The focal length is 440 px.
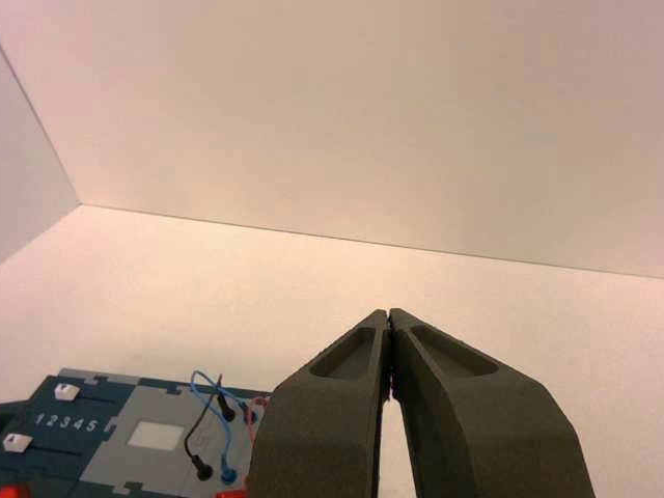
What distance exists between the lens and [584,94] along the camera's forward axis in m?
0.52

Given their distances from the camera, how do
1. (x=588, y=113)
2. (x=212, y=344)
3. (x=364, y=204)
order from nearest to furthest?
(x=588, y=113) → (x=212, y=344) → (x=364, y=204)

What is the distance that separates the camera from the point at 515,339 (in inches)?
22.77

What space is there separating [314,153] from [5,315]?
546 millimetres

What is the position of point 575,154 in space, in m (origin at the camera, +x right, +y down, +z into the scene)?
(0.329, -0.128, 0.569)

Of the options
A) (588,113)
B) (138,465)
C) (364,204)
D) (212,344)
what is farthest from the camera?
(364,204)

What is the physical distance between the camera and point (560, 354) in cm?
55.1

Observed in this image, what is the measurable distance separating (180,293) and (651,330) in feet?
2.27

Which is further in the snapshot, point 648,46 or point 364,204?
point 364,204

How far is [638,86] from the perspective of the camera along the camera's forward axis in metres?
0.50

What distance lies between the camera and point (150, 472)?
16.24 inches

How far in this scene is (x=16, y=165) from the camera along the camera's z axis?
2.716 ft

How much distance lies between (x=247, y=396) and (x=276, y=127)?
16.38 inches

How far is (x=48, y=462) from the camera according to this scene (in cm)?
43.1

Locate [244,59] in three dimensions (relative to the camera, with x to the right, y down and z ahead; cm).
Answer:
(-12.5, -27.4, 64.5)

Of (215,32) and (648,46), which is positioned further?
(215,32)

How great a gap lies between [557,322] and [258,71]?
55.7 centimetres

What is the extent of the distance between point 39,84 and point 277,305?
578 mm

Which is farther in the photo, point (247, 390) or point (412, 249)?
point (412, 249)

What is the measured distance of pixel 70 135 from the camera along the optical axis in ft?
2.80

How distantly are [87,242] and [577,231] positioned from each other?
85.3 centimetres

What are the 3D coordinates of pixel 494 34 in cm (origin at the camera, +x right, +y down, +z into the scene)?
(19.8, -26.0, 51.8)

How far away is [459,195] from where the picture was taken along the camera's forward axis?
66.2cm
